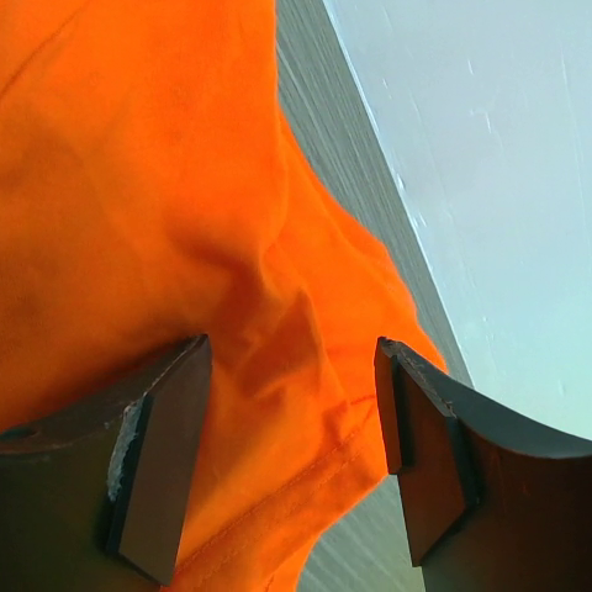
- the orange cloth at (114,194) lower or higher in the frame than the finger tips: higher
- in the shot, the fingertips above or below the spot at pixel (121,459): above
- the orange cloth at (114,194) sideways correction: 4.4 centimetres left
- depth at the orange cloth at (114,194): 12.1 centimetres
